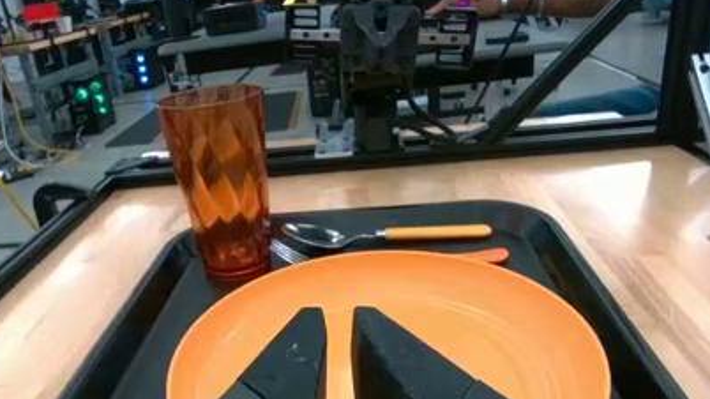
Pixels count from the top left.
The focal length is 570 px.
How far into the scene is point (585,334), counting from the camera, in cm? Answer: Depth: 33.6 centimetres.
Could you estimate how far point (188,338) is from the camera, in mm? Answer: Roughly 356 millimetres.
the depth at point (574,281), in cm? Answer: Close to 42.8 centimetres.
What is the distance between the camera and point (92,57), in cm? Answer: The camera is 470.3 centimetres from point (92,57).
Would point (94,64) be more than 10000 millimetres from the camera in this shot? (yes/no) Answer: No.
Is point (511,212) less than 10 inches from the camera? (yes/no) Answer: No.
